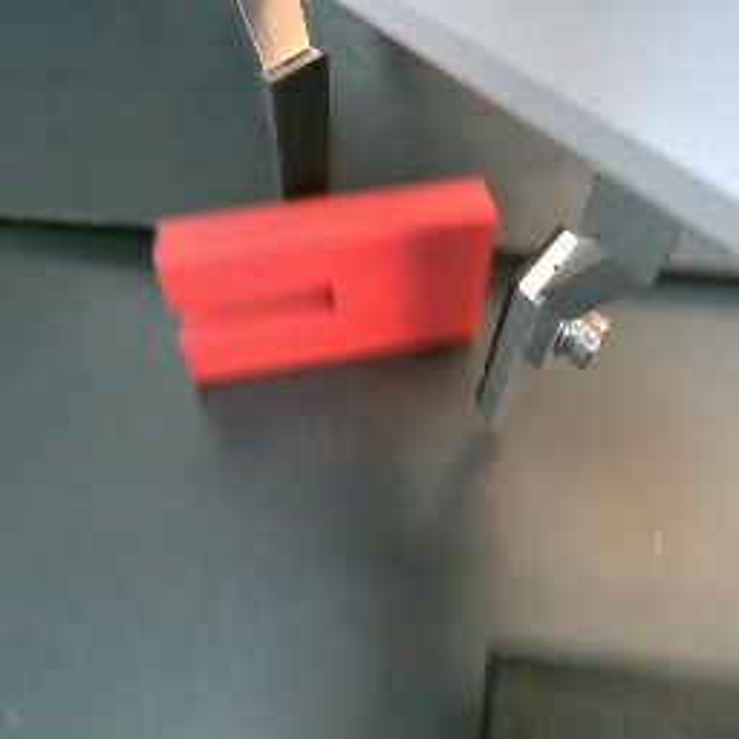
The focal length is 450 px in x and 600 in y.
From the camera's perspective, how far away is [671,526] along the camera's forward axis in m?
0.13

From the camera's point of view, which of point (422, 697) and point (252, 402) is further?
point (252, 402)

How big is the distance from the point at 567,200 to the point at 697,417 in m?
0.07

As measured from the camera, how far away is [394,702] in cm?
10.5

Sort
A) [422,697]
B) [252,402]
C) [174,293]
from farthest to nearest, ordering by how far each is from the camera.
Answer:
1. [252,402]
2. [174,293]
3. [422,697]

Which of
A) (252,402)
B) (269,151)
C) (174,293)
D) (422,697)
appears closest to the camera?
(422,697)

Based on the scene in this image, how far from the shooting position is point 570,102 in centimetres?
6.3

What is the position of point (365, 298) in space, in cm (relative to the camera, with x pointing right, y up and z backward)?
(0.1, 1.8, -14.4)

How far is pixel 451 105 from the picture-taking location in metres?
0.17

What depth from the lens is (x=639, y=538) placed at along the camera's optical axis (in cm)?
12.5

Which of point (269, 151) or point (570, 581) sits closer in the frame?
point (570, 581)

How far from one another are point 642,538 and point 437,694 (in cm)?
6.7

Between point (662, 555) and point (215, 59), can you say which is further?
point (215, 59)

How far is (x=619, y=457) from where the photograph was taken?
13.9cm

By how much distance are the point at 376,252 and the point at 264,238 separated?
3.3 cm

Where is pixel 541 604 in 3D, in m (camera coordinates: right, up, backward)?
(0.047, -0.045, -0.116)

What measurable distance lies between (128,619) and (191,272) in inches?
2.79

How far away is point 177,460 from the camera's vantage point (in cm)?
13.9

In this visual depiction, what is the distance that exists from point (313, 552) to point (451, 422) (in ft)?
0.18

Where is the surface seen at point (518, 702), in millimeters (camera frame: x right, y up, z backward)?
(26, -41, -74)

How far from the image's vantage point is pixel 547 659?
0.08m

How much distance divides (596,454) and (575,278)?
6.3 centimetres

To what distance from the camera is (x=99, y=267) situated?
186 millimetres
